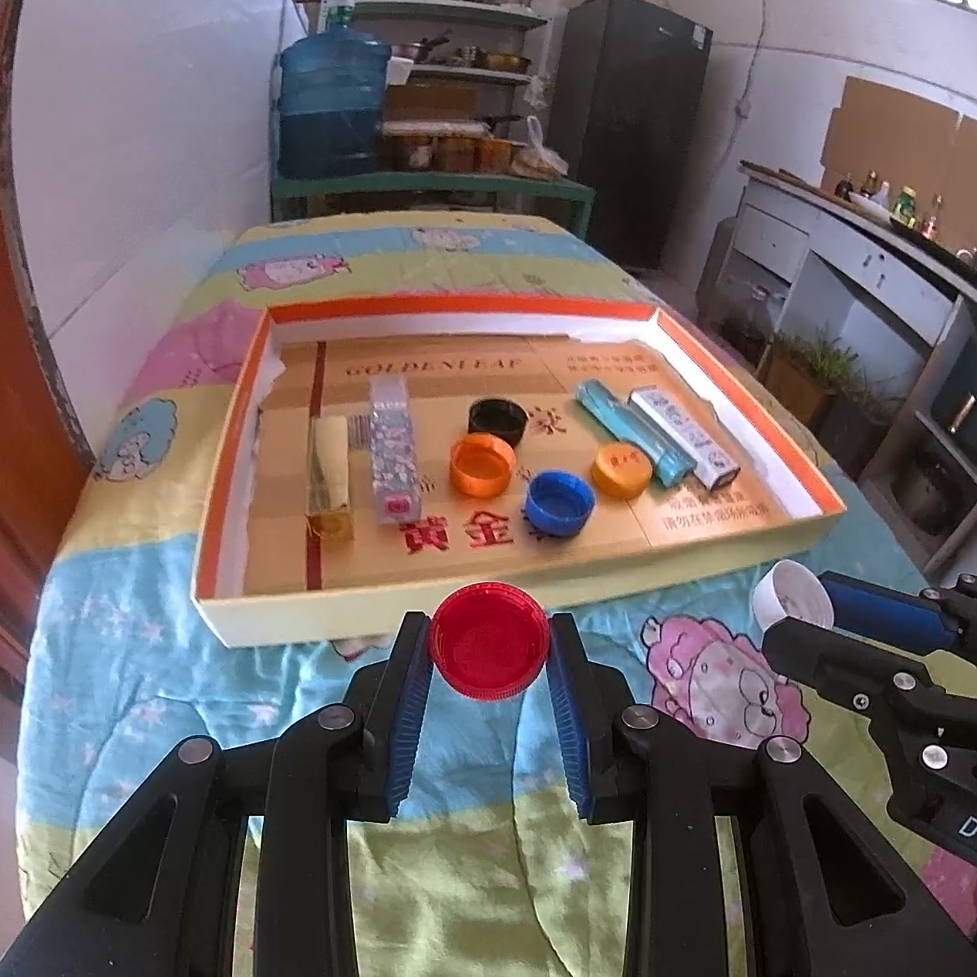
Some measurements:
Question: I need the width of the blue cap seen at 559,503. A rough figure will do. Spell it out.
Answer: Three centimetres.

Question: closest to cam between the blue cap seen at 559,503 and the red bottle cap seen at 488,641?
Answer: The red bottle cap.

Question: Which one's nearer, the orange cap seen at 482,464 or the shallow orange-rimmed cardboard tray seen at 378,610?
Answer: The shallow orange-rimmed cardboard tray.

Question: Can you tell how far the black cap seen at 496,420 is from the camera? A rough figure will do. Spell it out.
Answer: Twenty-four centimetres.

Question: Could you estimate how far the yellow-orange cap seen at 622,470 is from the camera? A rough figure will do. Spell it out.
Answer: Twenty-three centimetres.

